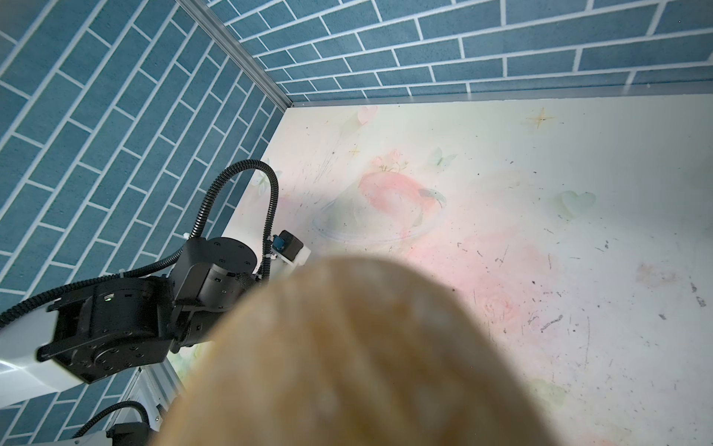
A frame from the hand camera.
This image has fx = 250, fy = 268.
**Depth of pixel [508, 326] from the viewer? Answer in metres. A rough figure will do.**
0.31

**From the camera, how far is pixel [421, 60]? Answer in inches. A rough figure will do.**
18

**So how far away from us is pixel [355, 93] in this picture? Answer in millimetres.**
627

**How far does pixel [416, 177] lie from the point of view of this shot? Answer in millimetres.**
449

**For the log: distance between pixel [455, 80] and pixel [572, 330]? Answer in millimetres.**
416

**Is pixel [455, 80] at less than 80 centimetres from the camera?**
yes

